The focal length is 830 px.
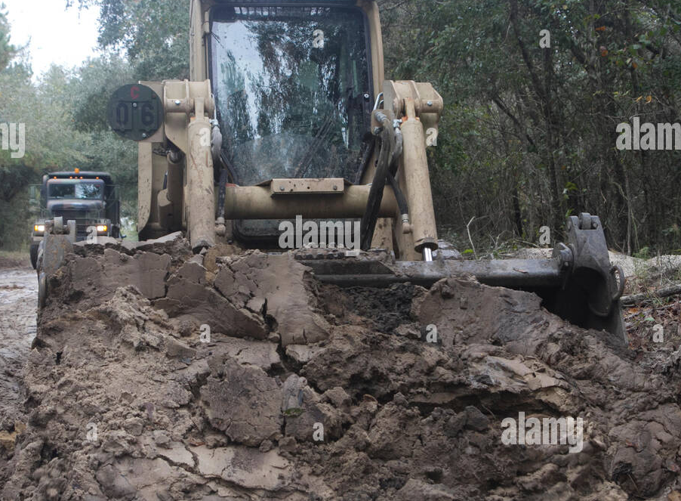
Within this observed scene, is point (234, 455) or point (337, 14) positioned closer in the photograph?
point (234, 455)

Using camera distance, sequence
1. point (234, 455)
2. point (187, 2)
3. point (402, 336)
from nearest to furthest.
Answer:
point (234, 455) < point (402, 336) < point (187, 2)

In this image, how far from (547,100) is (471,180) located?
7.42 ft

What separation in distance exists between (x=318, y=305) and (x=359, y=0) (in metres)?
3.33

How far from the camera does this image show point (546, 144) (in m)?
11.5

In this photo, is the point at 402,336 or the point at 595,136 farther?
the point at 595,136

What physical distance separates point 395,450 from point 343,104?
358cm

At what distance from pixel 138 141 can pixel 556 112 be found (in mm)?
7390

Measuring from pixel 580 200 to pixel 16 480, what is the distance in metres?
9.39

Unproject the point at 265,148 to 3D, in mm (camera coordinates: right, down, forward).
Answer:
(-551, -746, 6087)

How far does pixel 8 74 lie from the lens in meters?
35.5

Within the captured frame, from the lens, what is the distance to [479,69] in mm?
10751

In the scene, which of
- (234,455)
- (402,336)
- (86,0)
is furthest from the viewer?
(86,0)

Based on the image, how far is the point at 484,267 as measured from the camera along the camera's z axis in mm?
4587

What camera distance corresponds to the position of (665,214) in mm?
11050

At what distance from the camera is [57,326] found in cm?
392

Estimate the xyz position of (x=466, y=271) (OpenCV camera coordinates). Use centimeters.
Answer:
(68, 11, 450)

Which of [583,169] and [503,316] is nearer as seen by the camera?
[503,316]

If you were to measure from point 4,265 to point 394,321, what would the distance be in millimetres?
20650

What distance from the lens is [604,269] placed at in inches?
175

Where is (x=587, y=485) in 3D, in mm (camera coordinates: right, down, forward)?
(952, 905, 3201)

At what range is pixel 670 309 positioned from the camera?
6066mm

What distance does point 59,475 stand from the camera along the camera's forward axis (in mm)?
3000
